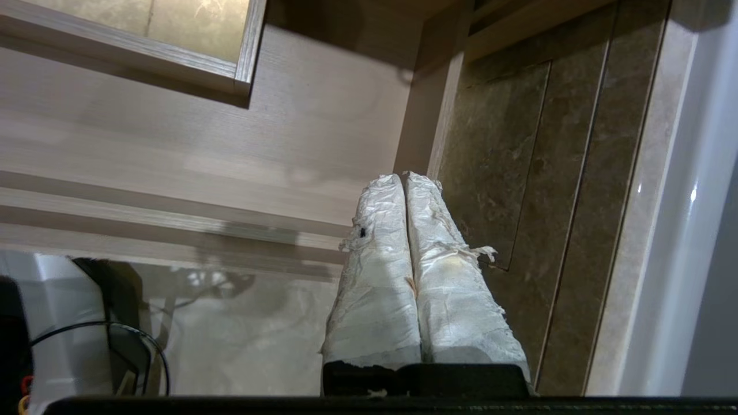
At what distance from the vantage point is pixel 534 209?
1.355 feet
